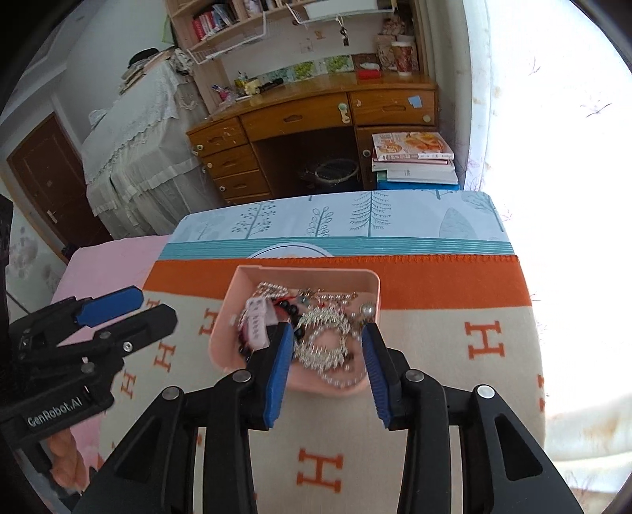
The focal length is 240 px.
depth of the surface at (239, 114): 101 cm.
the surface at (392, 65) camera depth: 102 cm.
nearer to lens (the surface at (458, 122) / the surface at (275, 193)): The surface at (458, 122).
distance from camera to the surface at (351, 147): 134 cm.
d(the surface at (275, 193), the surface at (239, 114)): 56 cm.
